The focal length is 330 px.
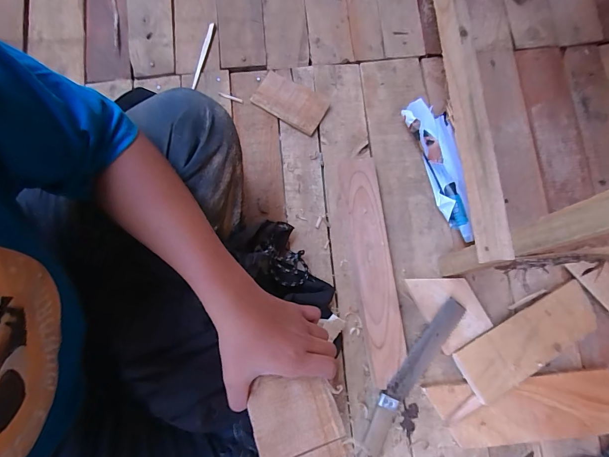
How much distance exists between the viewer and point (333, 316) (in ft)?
1.83

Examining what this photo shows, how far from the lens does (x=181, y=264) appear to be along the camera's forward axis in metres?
0.33

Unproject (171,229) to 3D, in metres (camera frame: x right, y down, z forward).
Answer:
(-0.127, 0.001, 0.320)

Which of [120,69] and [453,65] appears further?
[120,69]

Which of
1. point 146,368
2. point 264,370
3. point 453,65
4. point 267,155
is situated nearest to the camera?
point 264,370

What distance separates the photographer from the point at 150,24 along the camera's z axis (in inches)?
25.80

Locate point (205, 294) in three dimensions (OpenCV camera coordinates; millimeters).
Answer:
(-95, 64, 323)

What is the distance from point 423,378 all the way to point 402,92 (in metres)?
0.51

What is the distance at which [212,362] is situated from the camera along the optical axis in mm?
396

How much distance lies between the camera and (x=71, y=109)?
0.28 metres

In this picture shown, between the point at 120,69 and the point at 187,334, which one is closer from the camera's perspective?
the point at 187,334

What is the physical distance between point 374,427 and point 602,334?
41.3 centimetres

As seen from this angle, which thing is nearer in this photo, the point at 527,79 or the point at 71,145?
the point at 71,145

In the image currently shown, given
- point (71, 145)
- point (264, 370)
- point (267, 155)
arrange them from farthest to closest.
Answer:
point (267, 155) > point (264, 370) > point (71, 145)

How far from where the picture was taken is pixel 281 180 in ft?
2.01

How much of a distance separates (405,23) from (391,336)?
0.57 m

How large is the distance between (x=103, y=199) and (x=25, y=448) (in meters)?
0.22

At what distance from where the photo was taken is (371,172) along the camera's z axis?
22.68 inches

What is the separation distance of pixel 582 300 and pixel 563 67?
1.419ft

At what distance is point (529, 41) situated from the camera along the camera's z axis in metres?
0.64

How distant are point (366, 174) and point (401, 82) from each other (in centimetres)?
21.0

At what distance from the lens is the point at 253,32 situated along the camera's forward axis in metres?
0.64

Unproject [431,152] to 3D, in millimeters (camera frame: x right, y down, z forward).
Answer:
(217, -130, 571)
